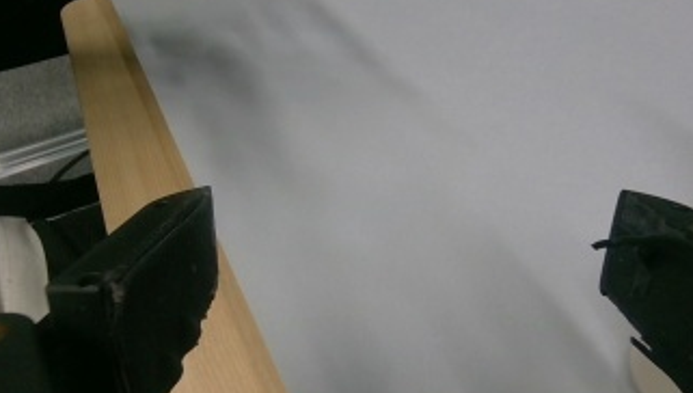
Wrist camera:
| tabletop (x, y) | column 137, row 150 |
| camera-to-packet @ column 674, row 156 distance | not in the image |
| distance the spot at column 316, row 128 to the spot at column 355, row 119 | 0.025 m |
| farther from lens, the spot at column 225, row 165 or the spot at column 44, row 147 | the spot at column 44, row 147 |
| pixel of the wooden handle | no wooden handle in this image |
